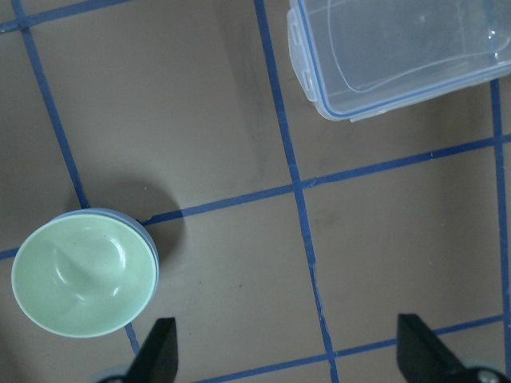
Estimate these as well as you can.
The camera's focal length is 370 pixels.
Compute the distance along the gripper's forward axis from the finger tips to the green bowl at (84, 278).
Options: 10.5 in | 21.1 in
10.5 in

lateral delta fingertips to the green bowl
Options: right 8.5 in | left 8.5 in
left 8.5 in

